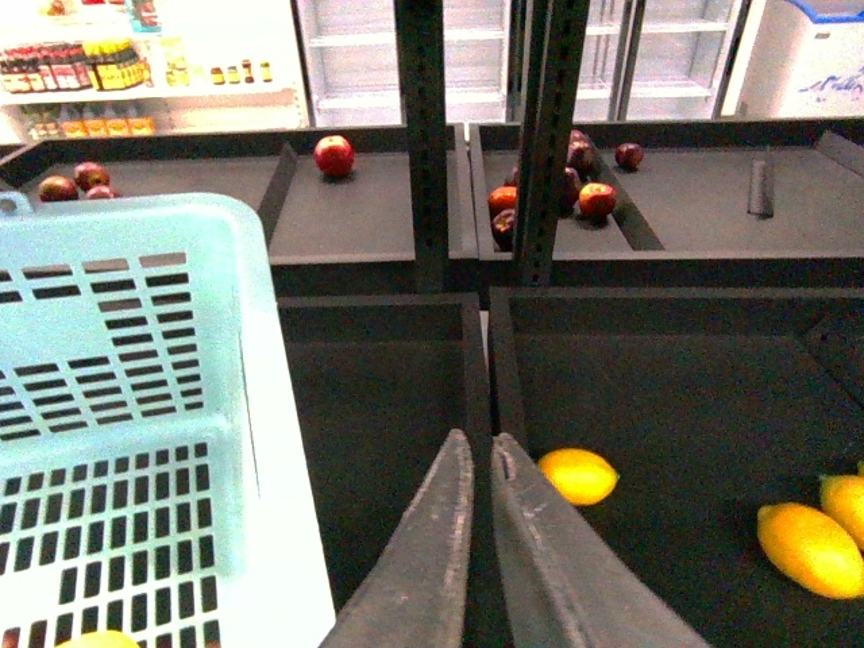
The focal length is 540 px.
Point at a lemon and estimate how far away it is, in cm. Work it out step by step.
Location: (579, 475)
Edge pixels: (556, 449), (605, 498)
Size in the image = √((605 - 556)² + (498 - 449)²) = 69 px
Real size ≈ 6.8 cm
Distance from the camera = focal length × real size / size in the image = 540 × 6.8 / 69 = 53.2 cm
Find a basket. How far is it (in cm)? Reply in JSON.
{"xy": [137, 407], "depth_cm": 37.7}
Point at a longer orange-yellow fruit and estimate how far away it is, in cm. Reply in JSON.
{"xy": [810, 547], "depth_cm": 47.9}
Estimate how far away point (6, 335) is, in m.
0.31
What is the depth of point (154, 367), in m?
0.36
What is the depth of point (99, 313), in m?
0.32
